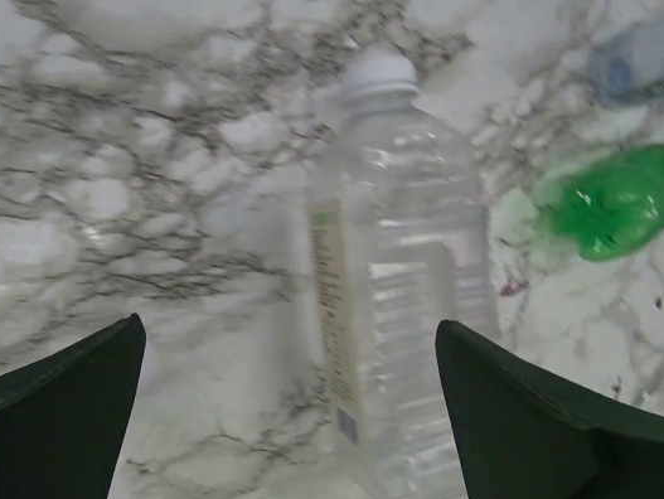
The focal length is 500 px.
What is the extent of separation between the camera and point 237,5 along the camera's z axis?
284 millimetres

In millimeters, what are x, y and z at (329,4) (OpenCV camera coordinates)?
(-2, -148, 303)

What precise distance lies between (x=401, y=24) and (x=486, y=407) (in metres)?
0.277

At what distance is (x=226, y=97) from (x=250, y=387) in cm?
16.9

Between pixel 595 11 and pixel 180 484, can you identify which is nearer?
pixel 180 484

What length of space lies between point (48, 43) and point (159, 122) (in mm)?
66

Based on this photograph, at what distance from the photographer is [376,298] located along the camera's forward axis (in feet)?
0.761

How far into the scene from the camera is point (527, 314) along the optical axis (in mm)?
361

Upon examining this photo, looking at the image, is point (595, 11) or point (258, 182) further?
point (595, 11)

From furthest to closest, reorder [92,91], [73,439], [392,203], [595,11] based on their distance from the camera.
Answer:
[595,11] → [92,91] → [392,203] → [73,439]

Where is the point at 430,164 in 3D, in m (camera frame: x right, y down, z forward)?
(0.048, -0.041, 0.244)

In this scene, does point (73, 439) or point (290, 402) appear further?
point (290, 402)

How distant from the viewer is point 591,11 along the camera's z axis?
376 mm

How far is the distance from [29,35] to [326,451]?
287mm

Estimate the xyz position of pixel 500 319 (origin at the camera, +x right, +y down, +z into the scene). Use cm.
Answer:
(11.9, 5.0, 35.1)

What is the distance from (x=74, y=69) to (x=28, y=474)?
0.756 feet

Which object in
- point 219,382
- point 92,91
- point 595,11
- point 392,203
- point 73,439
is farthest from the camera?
point 595,11

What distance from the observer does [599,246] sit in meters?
0.319

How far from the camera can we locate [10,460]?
0.261 ft

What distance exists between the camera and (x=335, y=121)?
306mm

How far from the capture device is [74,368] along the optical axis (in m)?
0.102

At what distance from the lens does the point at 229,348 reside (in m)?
0.285

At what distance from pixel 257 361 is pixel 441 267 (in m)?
0.123
